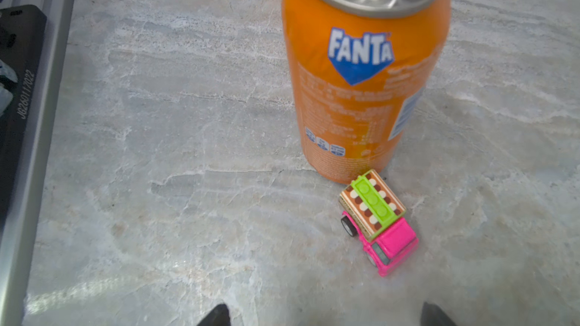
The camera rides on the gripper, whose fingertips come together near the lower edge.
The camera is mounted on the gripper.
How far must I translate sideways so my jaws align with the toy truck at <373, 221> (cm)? Right 2.7 centimetres
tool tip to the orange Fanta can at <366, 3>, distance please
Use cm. About 10.0 centimetres
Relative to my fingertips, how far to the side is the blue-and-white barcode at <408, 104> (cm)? Right 3.6 centimetres
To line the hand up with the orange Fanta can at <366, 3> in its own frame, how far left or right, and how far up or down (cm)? Right 1.3 centimetres; up 9.6 centimetres
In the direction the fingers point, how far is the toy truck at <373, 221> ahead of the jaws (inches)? About 1.8 inches
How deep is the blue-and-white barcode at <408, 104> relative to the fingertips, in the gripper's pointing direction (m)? About 0.044 metres
